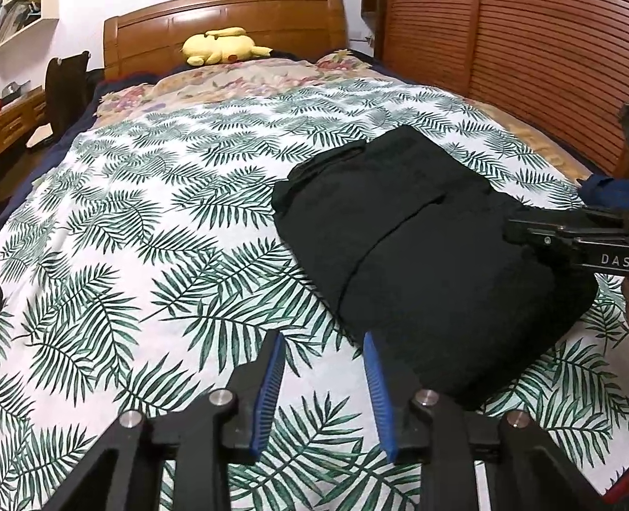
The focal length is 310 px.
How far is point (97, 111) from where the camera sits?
3.321 ft

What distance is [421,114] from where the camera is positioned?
2.206ft

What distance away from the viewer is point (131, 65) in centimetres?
125.8

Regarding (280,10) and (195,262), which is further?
(280,10)

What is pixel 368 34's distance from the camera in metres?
1.662

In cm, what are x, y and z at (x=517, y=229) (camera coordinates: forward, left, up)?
(18.6, -14.6, 1.9)

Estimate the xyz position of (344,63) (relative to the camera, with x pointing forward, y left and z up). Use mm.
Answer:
(1384, -145, 1007)

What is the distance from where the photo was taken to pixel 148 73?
124.2 centimetres

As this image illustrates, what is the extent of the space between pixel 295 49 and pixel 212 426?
1.905 meters

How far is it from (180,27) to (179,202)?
1.562m

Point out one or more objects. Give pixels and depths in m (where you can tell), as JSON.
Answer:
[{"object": "wardrobe", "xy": [530, 28]}, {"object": "black garment", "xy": [430, 268], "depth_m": 0.205}]

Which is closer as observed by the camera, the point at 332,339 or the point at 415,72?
the point at 332,339

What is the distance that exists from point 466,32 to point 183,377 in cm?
130.5

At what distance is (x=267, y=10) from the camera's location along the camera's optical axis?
134.9 cm

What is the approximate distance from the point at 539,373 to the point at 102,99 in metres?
1.744

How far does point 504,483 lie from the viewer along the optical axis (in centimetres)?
4.5

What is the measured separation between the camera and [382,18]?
127.4 centimetres

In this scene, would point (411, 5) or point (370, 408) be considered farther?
point (411, 5)
